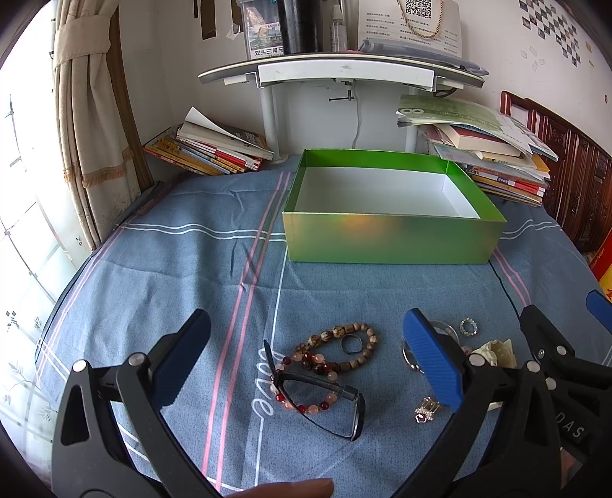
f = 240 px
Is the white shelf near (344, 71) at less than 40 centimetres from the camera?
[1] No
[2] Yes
2

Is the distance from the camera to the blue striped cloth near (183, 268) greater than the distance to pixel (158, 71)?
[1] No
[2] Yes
1

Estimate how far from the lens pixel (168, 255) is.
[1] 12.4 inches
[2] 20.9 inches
1

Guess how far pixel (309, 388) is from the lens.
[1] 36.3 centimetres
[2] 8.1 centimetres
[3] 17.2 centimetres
3

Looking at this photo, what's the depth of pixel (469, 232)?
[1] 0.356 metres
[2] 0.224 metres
2

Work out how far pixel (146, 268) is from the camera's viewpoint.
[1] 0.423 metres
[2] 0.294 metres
2

